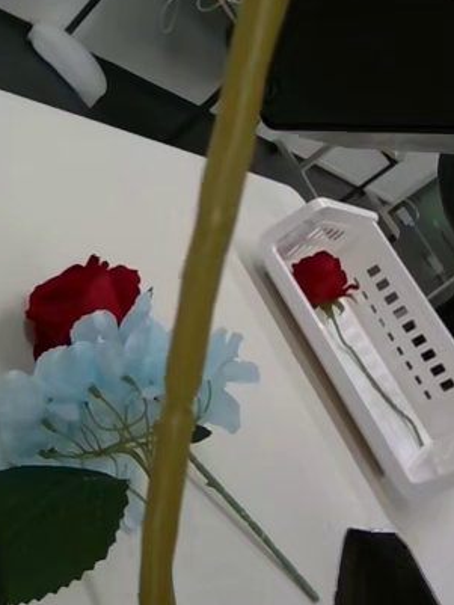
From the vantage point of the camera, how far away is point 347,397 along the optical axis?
724mm

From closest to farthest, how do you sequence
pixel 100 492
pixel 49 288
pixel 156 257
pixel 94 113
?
pixel 100 492, pixel 49 288, pixel 156 257, pixel 94 113

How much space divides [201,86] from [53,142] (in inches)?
110.70

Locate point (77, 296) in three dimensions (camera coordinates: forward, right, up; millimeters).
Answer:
(383, -98, 4)

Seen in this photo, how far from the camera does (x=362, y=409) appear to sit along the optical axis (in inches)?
28.24

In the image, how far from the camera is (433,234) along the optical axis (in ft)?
18.055

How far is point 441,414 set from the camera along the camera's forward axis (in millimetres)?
924

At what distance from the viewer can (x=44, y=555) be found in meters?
0.287

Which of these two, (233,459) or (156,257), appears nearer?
(233,459)

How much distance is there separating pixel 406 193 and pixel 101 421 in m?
5.602

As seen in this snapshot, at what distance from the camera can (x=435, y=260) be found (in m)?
5.503

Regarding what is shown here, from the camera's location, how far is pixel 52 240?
19.10 inches

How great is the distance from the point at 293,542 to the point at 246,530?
0.206 feet

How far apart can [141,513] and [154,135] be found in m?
2.501

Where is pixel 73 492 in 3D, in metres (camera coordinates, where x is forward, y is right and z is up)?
(0.311, -0.081, -0.099)

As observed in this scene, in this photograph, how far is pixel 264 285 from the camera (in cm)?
78.2

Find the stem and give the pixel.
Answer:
[192,377]

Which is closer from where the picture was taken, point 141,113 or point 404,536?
point 404,536
